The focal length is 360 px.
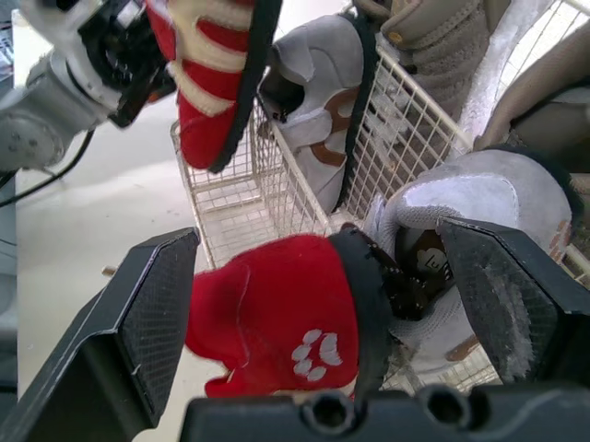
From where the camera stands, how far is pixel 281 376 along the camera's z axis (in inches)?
4.38

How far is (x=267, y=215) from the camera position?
0.373 metres

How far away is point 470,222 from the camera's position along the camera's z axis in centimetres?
9.1

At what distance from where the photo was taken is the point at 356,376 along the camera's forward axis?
11.5cm

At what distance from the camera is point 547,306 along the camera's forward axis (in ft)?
0.201

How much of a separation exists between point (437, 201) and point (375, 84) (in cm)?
14.9

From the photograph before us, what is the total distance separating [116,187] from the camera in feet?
1.197

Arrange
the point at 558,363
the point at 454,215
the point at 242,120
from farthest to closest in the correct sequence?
1. the point at 242,120
2. the point at 454,215
3. the point at 558,363

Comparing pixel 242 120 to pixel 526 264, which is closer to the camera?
pixel 526 264

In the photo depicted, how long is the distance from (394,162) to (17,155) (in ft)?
0.972

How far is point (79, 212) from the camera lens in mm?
344

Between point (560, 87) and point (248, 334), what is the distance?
141 mm

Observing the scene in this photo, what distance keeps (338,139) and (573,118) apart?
0.478 feet

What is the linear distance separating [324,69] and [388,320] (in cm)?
15.8

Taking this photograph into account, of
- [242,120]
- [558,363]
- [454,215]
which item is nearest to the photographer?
[558,363]

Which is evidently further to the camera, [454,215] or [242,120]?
[242,120]

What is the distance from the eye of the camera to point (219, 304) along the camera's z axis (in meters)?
0.112

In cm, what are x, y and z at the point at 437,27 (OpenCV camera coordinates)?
(7.4, -10.1, 18.7)

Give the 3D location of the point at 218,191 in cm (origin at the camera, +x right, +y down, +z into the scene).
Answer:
(-8.2, -3.1, 38.2)

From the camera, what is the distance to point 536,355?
2.57 inches

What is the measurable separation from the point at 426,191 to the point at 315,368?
2.63 inches

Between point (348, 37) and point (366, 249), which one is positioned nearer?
point (366, 249)

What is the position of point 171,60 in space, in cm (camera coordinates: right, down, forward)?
(-5.9, -7.5, 16.8)
